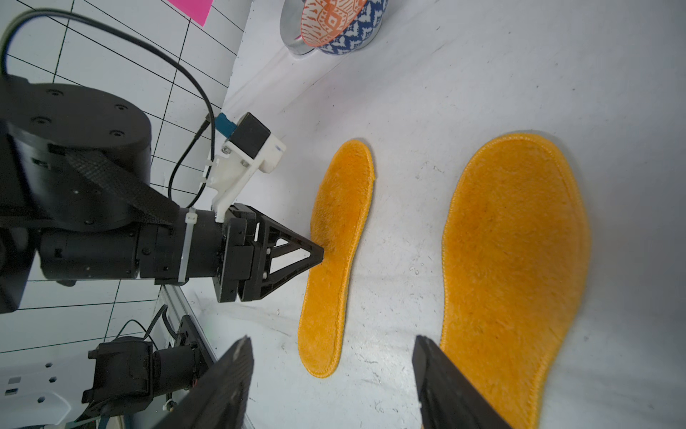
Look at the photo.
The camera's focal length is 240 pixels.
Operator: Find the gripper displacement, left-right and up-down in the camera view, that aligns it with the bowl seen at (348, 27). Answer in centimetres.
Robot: 1.3 right, 13.7 up
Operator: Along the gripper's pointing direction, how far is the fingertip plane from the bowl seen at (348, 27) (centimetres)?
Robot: 23.2
